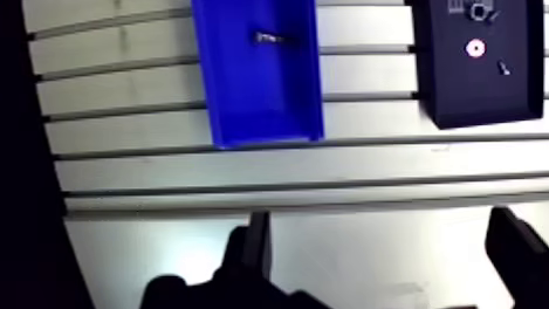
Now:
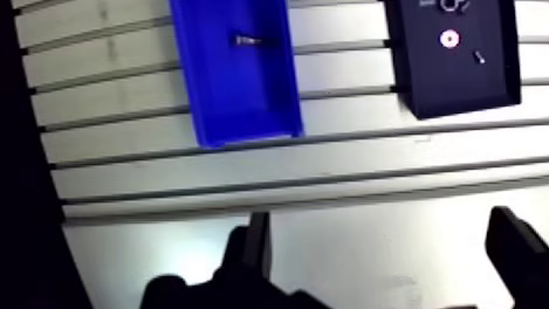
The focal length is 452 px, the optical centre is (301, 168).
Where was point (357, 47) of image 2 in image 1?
[381, 51]
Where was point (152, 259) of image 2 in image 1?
[155, 257]
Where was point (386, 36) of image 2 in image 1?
[412, 42]
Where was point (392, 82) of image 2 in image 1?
[414, 89]
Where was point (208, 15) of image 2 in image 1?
[229, 9]
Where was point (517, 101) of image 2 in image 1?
[539, 114]
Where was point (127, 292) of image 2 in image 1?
[128, 290]
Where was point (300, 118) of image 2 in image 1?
[321, 122]
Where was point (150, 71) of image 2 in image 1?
[164, 65]
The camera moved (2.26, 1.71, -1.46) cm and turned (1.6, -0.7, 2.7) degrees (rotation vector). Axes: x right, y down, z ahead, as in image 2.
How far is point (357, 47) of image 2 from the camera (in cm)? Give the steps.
Same point in image 1: (381, 51)
Lens distortion: small
With the camera's turn undone = (381, 51) rotated by (-1.6, 0.7, -2.7) degrees = (381, 60)
Shift in x = 381 - 357 = 24 px
Pixels from centre = 381 - 301 = 80 px
Depth = (focal length × move right - pixels from centre × move ahead) / shift = (452 × 2.26 - 80 × (-1.46)) / 24 = (1021.52 - (-116.8)) / 24 = 1138.32 / 24 = 47.4 cm
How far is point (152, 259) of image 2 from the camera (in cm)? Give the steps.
Same point in image 1: (155, 257)
Lens distortion: too large to triangulate
Depth ≈ 54.6 cm
